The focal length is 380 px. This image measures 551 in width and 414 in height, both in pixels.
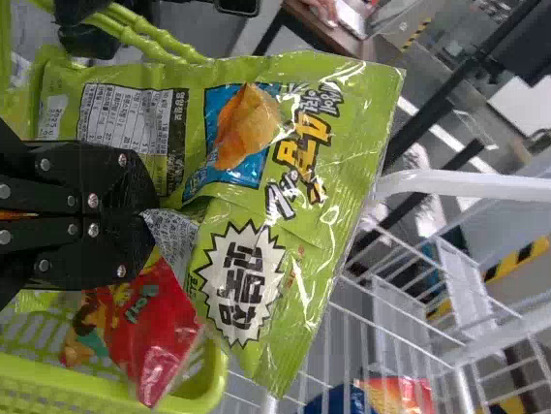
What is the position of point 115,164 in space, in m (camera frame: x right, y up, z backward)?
(-0.059, 0.016, -0.142)

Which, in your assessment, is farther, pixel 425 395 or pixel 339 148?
pixel 425 395

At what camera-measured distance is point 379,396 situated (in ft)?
1.267

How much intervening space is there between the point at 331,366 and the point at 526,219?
113.0 centimetres

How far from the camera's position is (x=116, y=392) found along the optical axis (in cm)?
26.5

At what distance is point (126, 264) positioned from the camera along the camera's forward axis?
5.83 inches

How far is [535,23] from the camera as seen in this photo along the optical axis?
1399mm

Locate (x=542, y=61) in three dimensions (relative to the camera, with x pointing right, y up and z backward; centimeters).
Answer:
(100.0, 54.6, -139.3)

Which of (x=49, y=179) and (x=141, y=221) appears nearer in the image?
(x=49, y=179)

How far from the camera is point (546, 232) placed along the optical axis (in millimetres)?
1658

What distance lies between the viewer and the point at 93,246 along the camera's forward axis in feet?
0.430

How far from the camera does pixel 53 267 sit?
0.116m

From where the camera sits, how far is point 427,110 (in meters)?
1.718

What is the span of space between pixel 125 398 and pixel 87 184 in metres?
0.200

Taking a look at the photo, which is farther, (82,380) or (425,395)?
(425,395)

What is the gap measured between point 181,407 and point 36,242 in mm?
213

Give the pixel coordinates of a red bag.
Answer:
(152, 321)

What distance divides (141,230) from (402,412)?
13.51 inches
